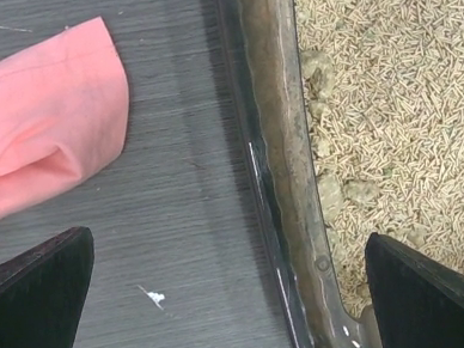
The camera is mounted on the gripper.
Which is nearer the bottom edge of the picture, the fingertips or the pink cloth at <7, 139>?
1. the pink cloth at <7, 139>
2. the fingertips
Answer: 2.
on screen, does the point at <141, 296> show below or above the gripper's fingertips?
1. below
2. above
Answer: 1.
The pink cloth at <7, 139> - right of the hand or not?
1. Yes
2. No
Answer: 2.
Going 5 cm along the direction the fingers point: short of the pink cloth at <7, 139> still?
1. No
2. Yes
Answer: 2.
